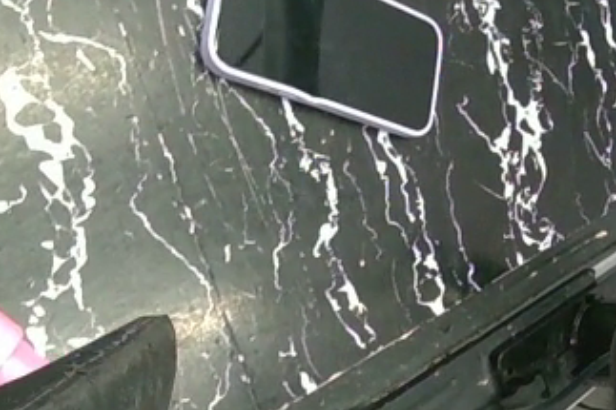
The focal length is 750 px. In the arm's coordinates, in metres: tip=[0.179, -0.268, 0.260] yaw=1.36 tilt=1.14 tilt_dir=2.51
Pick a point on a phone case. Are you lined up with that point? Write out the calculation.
Phone case: at (214, 61)
Where the gripper would land if lowered straight down: (39, 329)
Error right in the image ≈ 0.071 m
Error up in the image ≈ 0.135 m
Image right, in the arm's axes = (cos(yaw), sin(yaw)) = (cos(1.36), sin(1.36)) = (0.209, 0.978)
Image up, in the arm's axes = (-sin(yaw), cos(yaw)) = (-0.978, 0.209)
Move = error right × image right + error up × image up = 0.071 × (0.209, 0.978) + 0.135 × (-0.978, 0.209) = (-0.117, 0.098) m
Goal = tip + move = (0.179, -0.268) + (-0.117, 0.098) = (0.062, -0.170) m
Distance to move = √((-0.117)² + 0.098²) = 0.153 m
Lined up (within 0.02 m)? 0.153 ≥ 0.02, so no
